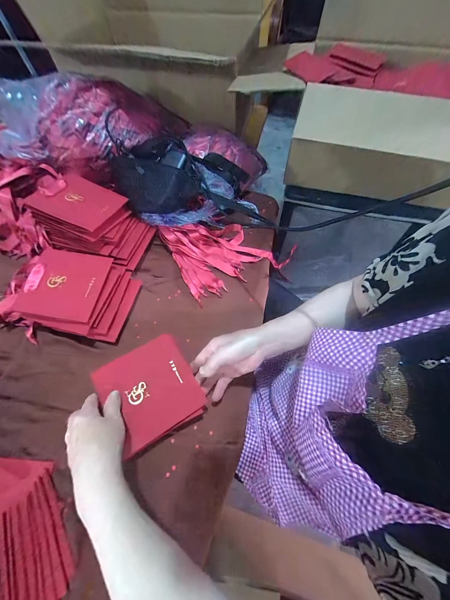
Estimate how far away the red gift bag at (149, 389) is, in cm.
36.5
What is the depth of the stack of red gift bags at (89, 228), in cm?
48.7
